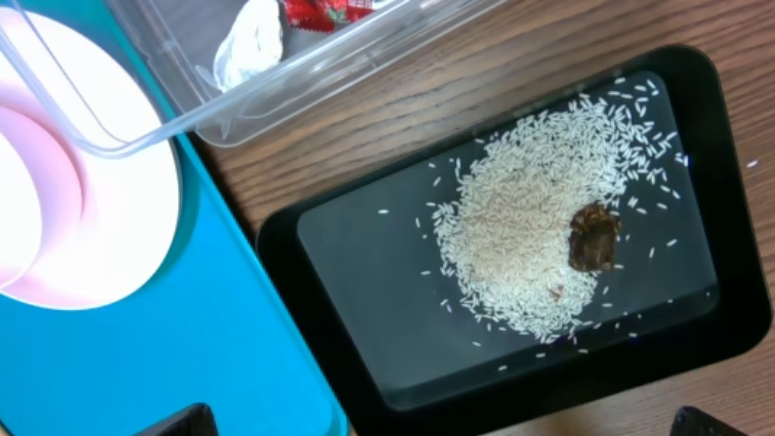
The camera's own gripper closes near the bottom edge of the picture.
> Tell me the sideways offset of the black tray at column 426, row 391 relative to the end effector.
Left 12 mm.
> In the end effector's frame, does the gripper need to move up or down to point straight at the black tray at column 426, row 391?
Down.
